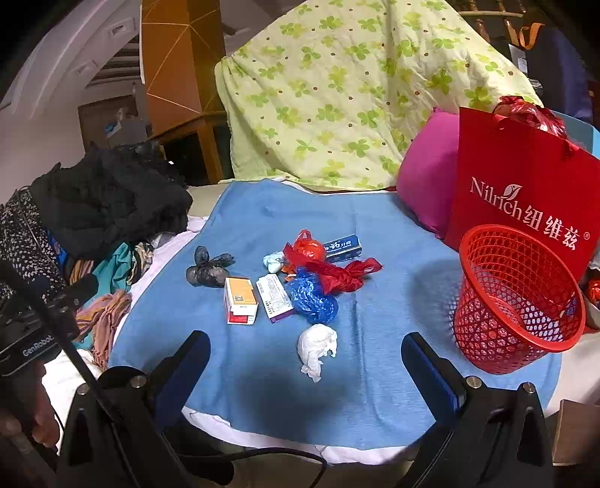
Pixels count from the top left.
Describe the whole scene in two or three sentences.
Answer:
Small boxes, knotted bags and crumpled tissue lie in the middle of a blue cloth, with two dark gripper fingers in the foreground. A pile of clothes is on the left, and a shopping bag and a mesh basket are on the right. A pale quilt with a green leafy print is draped at the back.
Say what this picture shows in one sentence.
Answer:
A gripper is held over a blue cloth with a small cluster of boxes, knotted plastic bags and crumpled tissue on it.
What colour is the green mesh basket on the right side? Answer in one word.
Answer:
Red
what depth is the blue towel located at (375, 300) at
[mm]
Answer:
About 379 mm
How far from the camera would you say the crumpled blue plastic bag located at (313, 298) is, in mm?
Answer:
About 345 mm
